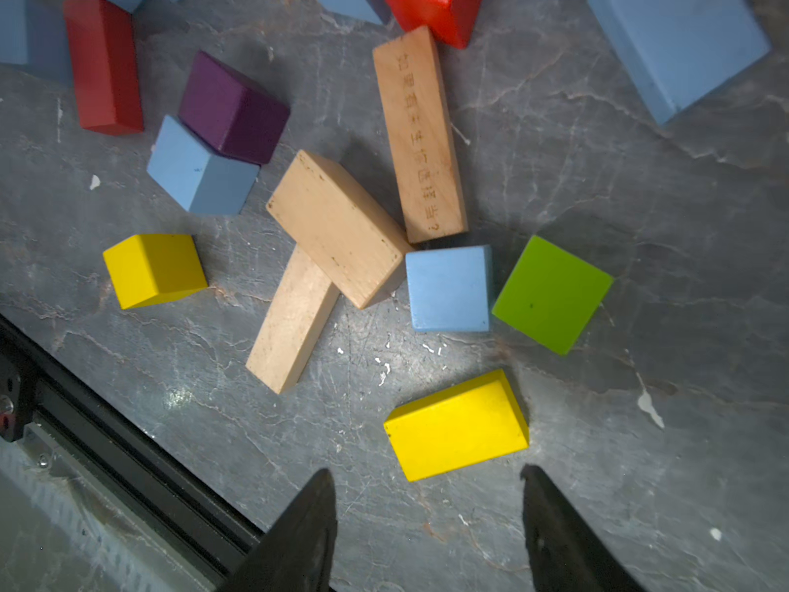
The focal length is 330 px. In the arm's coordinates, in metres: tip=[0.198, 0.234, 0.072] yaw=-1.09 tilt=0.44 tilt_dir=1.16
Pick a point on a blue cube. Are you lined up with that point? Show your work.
Blue cube: pixel (448, 288)
Where the gripper would land: (463, 403)
Offset right in the picture ≈ -0.004 m
Offset up in the picture ≈ 0.049 m
Picture right, in the arm's axes = (cos(yaw), sin(yaw)) = (cos(-1.09), sin(-1.09)) = (0.462, -0.887)
Picture up, in the arm's axes = (-sin(yaw), cos(yaw)) = (0.887, 0.462)
Move = offset right * picture right + offset up * picture up = -0.004 * (0.462, -0.887) + 0.049 * (0.887, 0.462) = (0.042, 0.026) m
Goal = tip + move = (0.198, 0.234) + (0.042, 0.026) = (0.240, 0.260) m
Distance to move = sqrt(0.042^2 + 0.026^2) = 0.049 m
Lined up (within 0.02 m)? 0.049 >= 0.02, so no
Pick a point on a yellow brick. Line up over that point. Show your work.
Yellow brick: pixel (455, 426)
Where the gripper would land: (463, 403)
Offset right in the picture ≈ -0.003 m
Offset up in the picture ≈ -0.011 m
Picture right, in the arm's axes = (cos(yaw), sin(yaw)) = (cos(-1.09), sin(-1.09)) = (0.462, -0.887)
Picture up, in the arm's axes = (-sin(yaw), cos(yaw)) = (0.887, 0.462)
Move = offset right * picture right + offset up * picture up = -0.003 * (0.462, -0.887) + (-0.011) * (0.887, 0.462) = (-0.011, -0.002) m
Goal = tip + move = (0.198, 0.234) + (-0.011, -0.002) = (0.187, 0.232) m
Distance to move = sqrt((-0.011)^2 + (-0.002)^2) = 0.011 m
Lined up before moving (within 0.02 m)? 0.011 < 0.02, so yes
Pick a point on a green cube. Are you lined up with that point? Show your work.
Green cube: pixel (551, 295)
Where the gripper would land: (463, 403)
Offset right in the picture ≈ 0.033 m
Offset up in the picture ≈ 0.047 m
Picture right, in the arm's axes = (cos(yaw), sin(yaw)) = (cos(-1.09), sin(-1.09)) = (0.462, -0.887)
Picture up, in the arm's axes = (-sin(yaw), cos(yaw)) = (0.887, 0.462)
Move = offset right * picture right + offset up * picture up = 0.033 * (0.462, -0.887) + 0.047 * (0.887, 0.462) = (0.057, -0.008) m
Goal = tip + move = (0.198, 0.234) + (0.057, -0.008) = (0.255, 0.226) m
Distance to move = sqrt(0.057^2 + (-0.008)^2) = 0.058 m
Lined up (within 0.02 m)? 0.058 >= 0.02, so no
